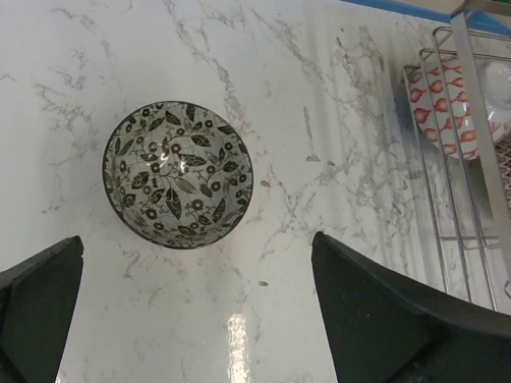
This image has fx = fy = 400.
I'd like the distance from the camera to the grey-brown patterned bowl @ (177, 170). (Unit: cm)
35.3
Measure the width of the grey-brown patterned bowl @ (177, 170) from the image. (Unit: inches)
4.6
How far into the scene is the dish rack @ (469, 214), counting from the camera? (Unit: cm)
44.6
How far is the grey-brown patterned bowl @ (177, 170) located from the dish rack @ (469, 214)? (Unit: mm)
340
